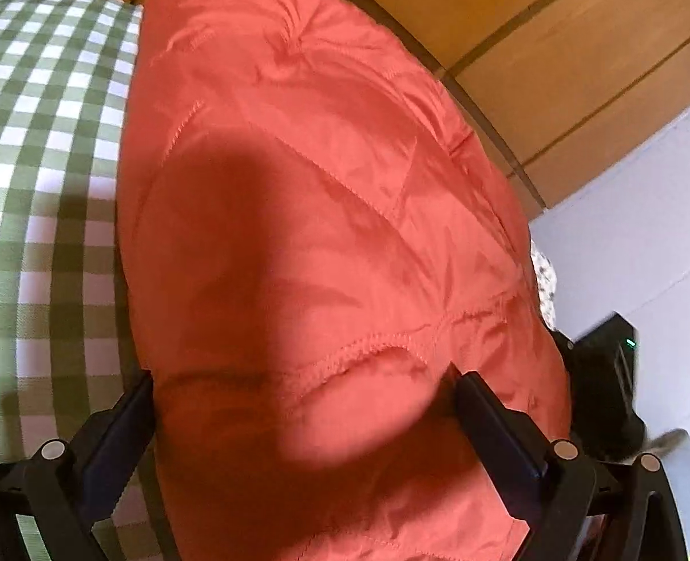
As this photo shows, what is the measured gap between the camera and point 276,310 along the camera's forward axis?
0.268 ft

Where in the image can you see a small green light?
(631, 344)

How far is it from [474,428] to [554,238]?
1054 mm

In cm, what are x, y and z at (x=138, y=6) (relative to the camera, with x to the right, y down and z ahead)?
(-17.2, -24.0, 19.5)

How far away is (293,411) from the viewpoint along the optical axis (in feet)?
0.251

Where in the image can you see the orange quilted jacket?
[312, 217]

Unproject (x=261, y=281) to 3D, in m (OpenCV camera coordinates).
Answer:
(-0.020, 0.000, 0.083)

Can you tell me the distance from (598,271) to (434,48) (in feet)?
2.730

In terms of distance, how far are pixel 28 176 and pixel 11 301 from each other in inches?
2.30

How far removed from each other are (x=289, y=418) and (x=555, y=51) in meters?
0.606

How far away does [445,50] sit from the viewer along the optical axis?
374 millimetres

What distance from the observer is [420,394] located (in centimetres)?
9.7

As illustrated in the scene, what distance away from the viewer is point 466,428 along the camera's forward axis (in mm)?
97

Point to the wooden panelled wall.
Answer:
(570, 11)

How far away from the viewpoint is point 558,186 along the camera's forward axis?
817mm

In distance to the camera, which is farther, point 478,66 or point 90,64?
point 478,66

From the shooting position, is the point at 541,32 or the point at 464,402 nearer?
the point at 464,402

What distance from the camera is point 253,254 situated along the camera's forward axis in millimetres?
85

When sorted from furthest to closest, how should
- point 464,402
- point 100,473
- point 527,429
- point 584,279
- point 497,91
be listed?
point 584,279
point 497,91
point 464,402
point 527,429
point 100,473

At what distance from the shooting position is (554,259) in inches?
36.91
